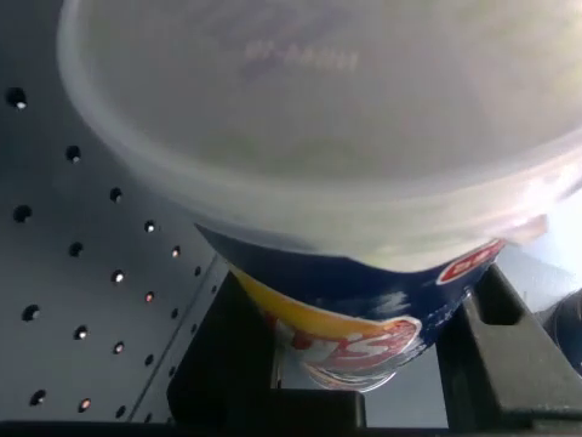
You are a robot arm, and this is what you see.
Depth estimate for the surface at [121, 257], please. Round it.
roughly 7 inches

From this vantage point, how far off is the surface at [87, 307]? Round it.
roughly 6 inches

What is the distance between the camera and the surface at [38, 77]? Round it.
roughly 5 inches

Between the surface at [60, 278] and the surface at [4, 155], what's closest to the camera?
the surface at [4, 155]

